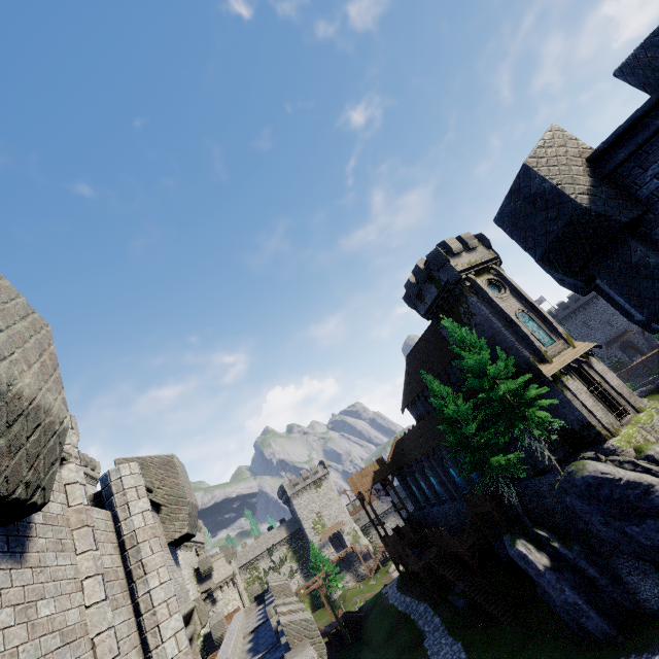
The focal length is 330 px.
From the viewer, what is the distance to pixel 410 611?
34375mm

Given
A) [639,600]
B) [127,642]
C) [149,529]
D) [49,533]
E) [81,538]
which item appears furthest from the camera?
[639,600]

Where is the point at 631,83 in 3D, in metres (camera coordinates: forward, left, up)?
(5.54, -5.08, 4.13)

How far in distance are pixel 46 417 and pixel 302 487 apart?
77036 millimetres

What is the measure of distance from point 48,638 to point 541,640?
33237mm

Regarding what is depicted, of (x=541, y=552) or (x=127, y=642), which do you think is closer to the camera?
(x=127, y=642)

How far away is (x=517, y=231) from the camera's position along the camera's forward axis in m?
6.30

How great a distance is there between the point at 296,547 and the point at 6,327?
263ft

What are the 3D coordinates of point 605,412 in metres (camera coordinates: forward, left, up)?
(24.86, -20.86, -6.25)

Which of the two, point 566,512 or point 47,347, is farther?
point 566,512

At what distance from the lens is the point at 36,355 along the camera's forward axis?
283 cm

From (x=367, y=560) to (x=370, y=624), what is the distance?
28948 millimetres

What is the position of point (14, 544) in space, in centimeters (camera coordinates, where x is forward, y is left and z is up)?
(255, 244, -166)

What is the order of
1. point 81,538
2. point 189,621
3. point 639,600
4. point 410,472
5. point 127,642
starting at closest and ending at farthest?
point 81,538 → point 127,642 → point 189,621 → point 639,600 → point 410,472

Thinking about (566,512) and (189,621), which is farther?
(566,512)

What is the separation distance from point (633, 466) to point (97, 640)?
28.3m

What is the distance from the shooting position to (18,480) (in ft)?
7.57

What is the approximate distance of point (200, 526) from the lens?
52156 millimetres

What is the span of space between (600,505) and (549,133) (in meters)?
23.5

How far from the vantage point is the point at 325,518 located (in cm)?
6975

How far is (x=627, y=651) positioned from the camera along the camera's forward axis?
18.6m

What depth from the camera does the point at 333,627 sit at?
42.9 m

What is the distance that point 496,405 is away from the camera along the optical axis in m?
21.9
